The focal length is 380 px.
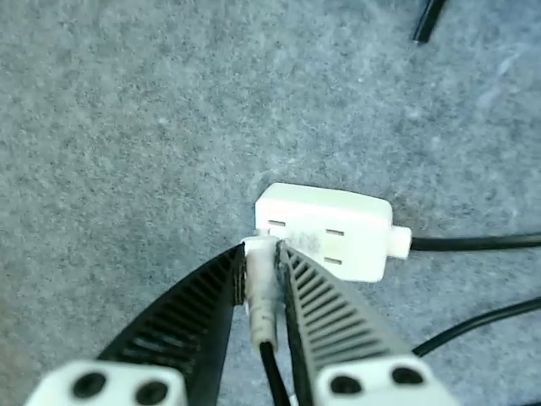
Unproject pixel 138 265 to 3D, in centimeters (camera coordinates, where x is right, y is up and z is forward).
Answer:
(-6.1, -2.8, 17.8)

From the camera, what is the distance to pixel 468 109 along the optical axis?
13.0 centimetres

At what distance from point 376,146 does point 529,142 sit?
5.1cm

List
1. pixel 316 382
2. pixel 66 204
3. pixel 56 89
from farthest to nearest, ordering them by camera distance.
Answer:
pixel 66 204, pixel 56 89, pixel 316 382

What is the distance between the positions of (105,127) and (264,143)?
65mm

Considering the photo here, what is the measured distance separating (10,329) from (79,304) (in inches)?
2.03

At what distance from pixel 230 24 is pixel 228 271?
0.277ft

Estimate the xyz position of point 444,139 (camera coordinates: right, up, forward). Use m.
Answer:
(0.061, 0.023, 0.135)

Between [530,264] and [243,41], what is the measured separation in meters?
0.136

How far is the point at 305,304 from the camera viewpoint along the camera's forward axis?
0.101 metres

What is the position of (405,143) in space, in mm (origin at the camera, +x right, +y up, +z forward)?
(49, 22, 138)

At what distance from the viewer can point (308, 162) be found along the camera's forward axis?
0.146m

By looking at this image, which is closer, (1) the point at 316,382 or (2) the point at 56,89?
(1) the point at 316,382

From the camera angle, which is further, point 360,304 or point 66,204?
point 66,204

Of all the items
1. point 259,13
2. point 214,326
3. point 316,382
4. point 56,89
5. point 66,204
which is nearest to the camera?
point 316,382

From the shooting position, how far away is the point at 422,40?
0.124 meters

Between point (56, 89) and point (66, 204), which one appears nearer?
point (56, 89)

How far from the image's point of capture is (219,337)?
0.100 m

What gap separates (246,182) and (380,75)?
0.207ft

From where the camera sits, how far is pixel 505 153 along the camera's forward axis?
13.4cm

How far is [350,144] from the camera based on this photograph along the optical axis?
14.1 cm

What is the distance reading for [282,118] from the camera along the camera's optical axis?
14.2 cm

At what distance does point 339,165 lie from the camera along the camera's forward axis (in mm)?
145
